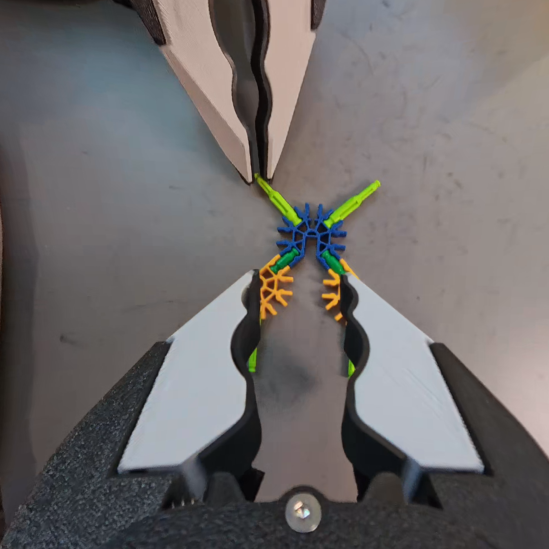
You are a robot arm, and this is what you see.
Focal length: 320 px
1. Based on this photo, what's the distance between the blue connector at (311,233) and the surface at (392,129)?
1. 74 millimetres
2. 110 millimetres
1
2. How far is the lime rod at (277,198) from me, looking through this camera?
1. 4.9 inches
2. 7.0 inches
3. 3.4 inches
2
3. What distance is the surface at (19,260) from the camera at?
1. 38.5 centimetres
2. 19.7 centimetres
2
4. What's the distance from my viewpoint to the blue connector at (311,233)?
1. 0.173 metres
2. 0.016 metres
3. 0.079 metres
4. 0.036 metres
1
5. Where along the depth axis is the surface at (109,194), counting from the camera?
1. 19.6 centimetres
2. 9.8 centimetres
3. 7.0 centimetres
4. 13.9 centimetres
1
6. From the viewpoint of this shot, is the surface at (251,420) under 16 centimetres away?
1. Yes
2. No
1
